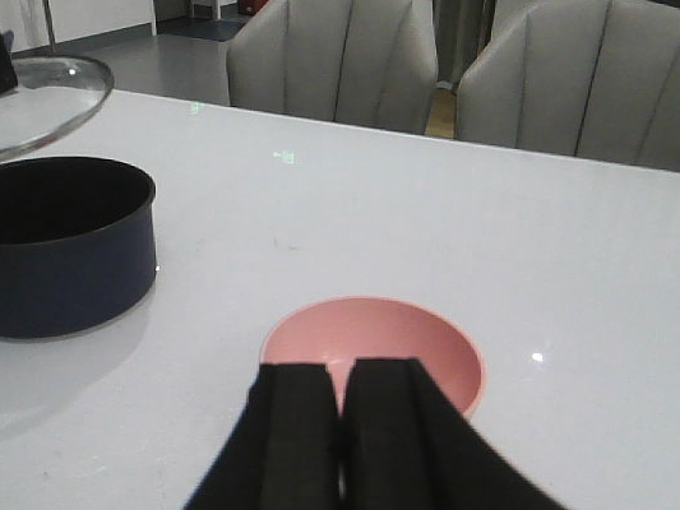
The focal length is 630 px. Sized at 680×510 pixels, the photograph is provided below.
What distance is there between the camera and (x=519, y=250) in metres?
0.63

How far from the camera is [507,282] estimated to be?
0.58 metres

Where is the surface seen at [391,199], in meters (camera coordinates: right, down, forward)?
(0.059, -0.064, 0.725)

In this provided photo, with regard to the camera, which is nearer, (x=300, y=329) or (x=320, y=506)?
(x=320, y=506)

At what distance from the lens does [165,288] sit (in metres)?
0.54

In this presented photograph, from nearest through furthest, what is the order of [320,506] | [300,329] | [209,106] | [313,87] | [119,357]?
[320,506], [300,329], [119,357], [209,106], [313,87]

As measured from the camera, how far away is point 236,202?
0.70 metres

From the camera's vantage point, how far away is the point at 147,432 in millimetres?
397

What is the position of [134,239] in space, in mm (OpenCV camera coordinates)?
(-157, -12, 478)

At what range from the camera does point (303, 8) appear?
1.41m

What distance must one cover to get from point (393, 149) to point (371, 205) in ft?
0.62

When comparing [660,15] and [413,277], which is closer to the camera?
[413,277]

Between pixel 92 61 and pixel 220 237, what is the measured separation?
21.7cm

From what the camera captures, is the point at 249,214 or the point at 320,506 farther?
the point at 249,214

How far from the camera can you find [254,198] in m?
0.71

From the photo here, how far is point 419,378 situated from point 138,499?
30.3cm

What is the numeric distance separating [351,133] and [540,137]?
530mm

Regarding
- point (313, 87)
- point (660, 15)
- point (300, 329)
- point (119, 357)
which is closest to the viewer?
point (300, 329)

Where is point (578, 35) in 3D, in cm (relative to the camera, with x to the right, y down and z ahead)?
(46.6, -43.1, 123.7)

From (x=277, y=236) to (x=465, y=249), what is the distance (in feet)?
0.62

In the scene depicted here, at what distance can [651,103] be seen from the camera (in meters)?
1.19

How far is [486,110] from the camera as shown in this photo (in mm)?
1237

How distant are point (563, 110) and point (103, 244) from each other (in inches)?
41.77
